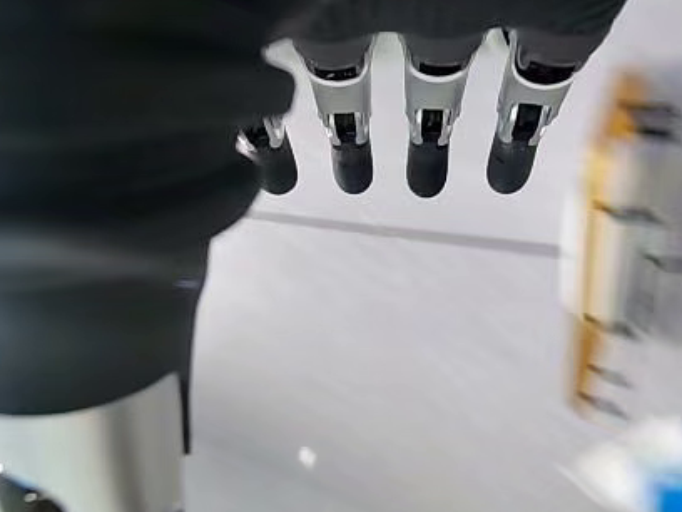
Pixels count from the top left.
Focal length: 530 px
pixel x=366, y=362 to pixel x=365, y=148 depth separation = 0.711 metres
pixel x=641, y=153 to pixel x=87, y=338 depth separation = 0.298 metres
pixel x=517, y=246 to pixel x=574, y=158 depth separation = 0.098 metres
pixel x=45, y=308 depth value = 0.077 metres
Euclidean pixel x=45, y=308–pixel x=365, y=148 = 0.130 metres
